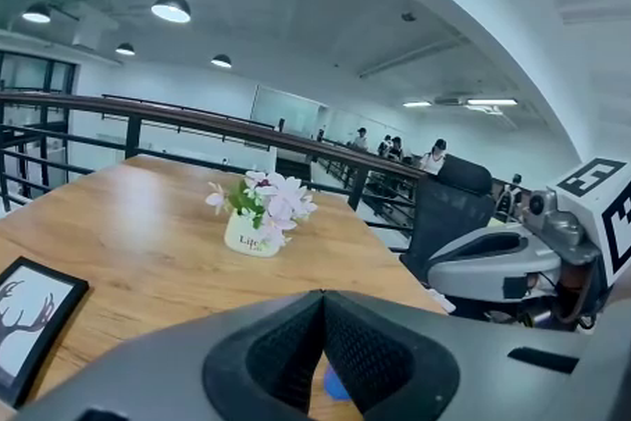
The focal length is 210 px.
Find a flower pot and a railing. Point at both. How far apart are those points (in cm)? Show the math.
Flower pot: pixel (242, 239), depth: about 41.6 cm
Railing: pixel (369, 167), depth: about 120.0 cm
Gap across the image: about 51.2 cm
Depth gap = 120.0 - 41.6 = 78.4 cm
Total distance = sqrt(gap across the image^2 + depth gap^2) = sqrt(51.2^2 + 78.4^2) = 93.6 cm
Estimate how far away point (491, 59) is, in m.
1.364
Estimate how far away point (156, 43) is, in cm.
387.6
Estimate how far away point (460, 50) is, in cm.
304.1
